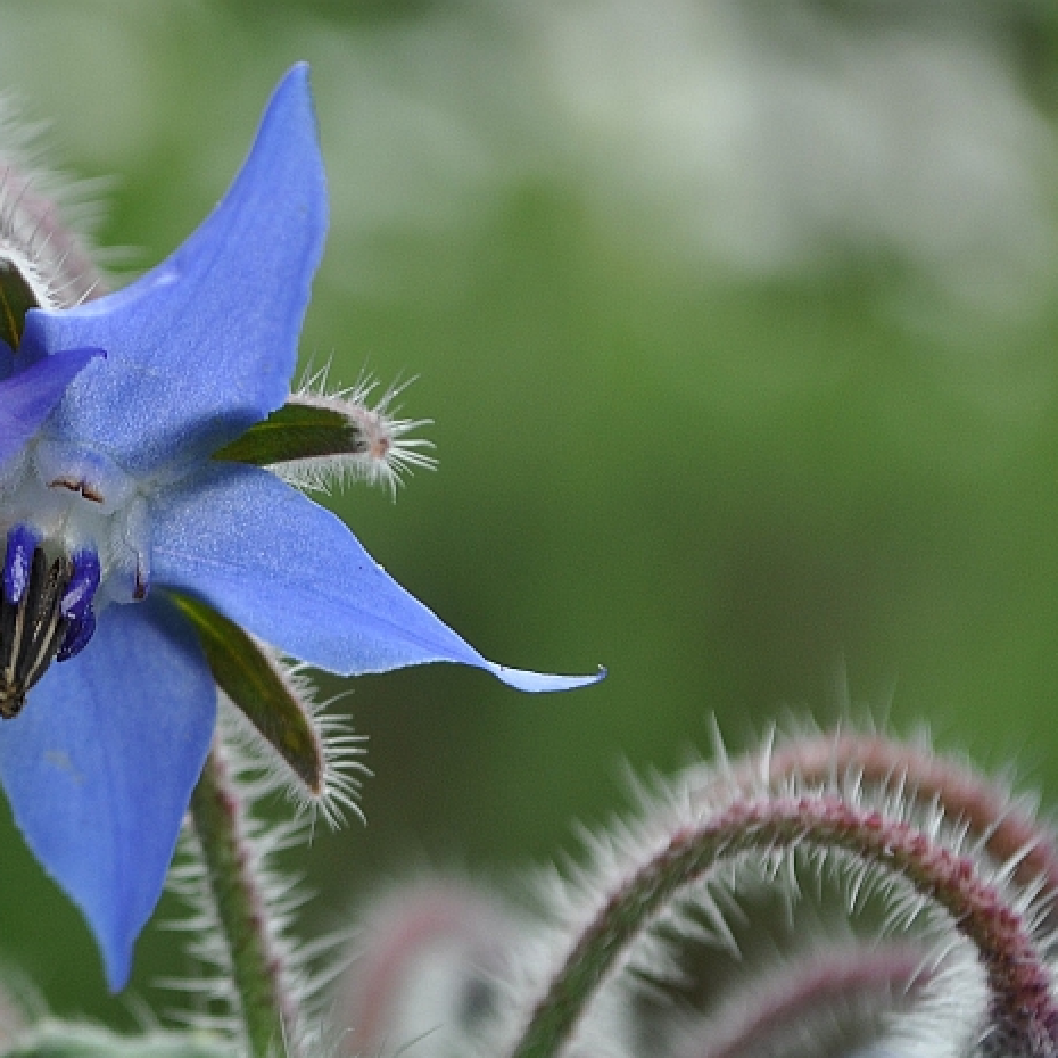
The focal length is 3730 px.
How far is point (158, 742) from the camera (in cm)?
11.9
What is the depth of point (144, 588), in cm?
11.5
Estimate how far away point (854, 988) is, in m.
0.151
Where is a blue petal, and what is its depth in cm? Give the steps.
Position in the image: (299, 579)
Opposite edges: (155, 503), (583, 685)
Apparent size = sqrt((583 - 155)^2 + (685 - 503)^2) = 465 px
Physical size ≈ 1.4 cm
Distance from the camera = focal length * physical size / apparent size = 3730 * 1.4 / 465 = 11.2 cm
